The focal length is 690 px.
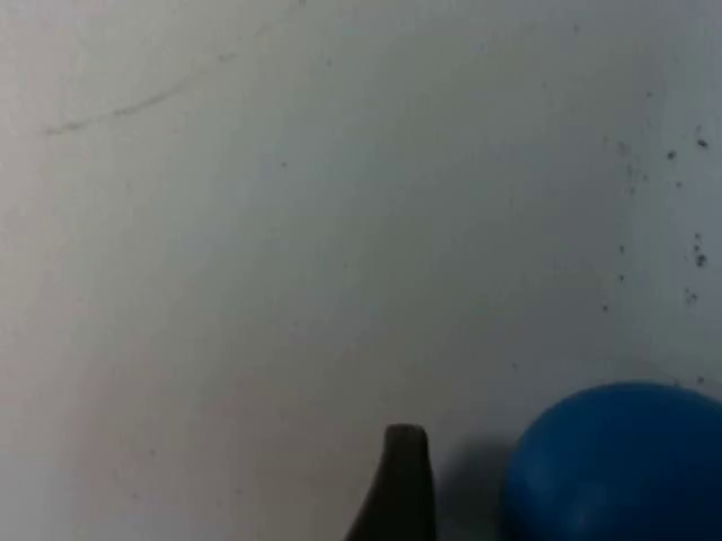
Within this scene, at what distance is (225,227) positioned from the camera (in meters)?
0.131

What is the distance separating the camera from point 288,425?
13.0 centimetres

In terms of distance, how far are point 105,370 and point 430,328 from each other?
0.209 ft

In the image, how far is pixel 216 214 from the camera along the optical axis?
0.131 meters

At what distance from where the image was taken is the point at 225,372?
13.1 cm

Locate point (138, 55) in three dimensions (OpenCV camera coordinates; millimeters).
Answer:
(-42, -45, 133)

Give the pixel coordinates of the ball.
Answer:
(615, 467)

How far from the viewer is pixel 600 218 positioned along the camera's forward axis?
0.126m

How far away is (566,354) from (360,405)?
0.039m

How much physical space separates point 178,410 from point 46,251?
41mm

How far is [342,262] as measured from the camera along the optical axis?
0.425 ft

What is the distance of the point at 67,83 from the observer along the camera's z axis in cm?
13.4

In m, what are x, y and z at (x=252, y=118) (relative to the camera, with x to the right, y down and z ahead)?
(-0.020, -0.033, 0.131)

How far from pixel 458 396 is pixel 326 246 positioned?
0.038 meters

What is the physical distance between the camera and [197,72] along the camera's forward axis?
5.18 inches
